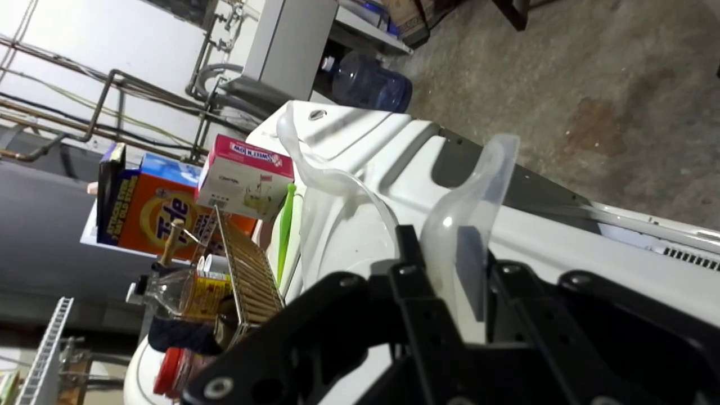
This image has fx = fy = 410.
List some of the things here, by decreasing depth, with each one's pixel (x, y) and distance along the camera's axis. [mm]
clear plastic bottle: [359, 80]; 2302 mm
orange Tide detergent box: [138, 208]; 812 mm
cardboard box: [237, 176]; 751 mm
green plastic utensil: [286, 218]; 702 mm
clear plastic bottle: [190, 295]; 609 mm
white washing machine: [395, 155]; 593 mm
metal wire rack: [257, 298]; 592 mm
red lid jar: [179, 365]; 590 mm

